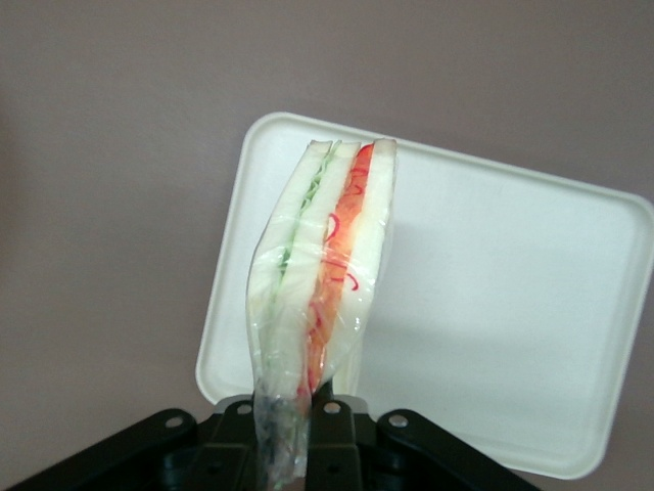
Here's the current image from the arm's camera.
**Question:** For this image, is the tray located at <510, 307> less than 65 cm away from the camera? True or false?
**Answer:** true

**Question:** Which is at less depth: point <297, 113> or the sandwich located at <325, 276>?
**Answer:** sandwich located at <325, 276>

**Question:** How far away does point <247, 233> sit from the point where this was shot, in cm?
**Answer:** 35.6

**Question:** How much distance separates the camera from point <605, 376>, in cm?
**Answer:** 36.9

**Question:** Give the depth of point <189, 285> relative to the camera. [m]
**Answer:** 0.361

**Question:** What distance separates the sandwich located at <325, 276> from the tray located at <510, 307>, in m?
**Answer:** 0.278

